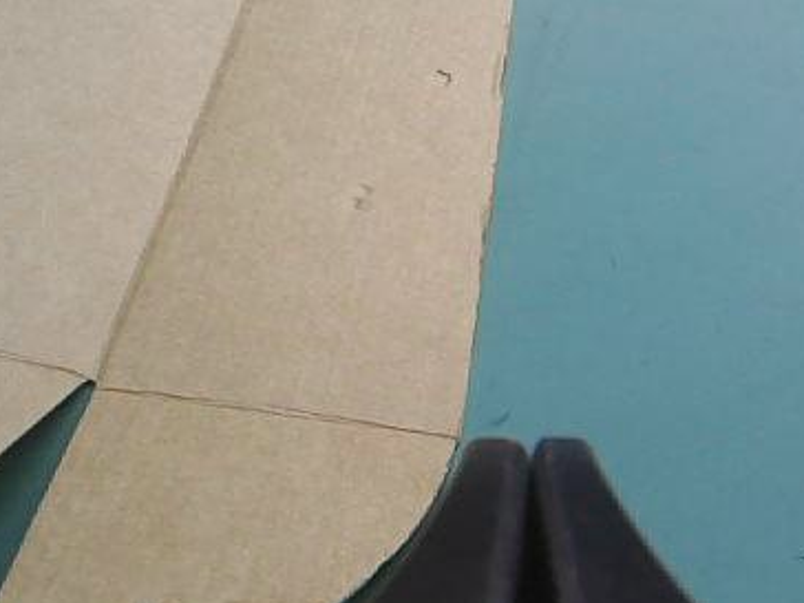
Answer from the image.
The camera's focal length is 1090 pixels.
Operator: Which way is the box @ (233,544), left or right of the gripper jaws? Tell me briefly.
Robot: The box? left.
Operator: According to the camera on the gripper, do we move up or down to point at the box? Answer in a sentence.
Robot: Nudge it down.
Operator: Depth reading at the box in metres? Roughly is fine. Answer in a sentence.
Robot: I'd say 0.27 m.
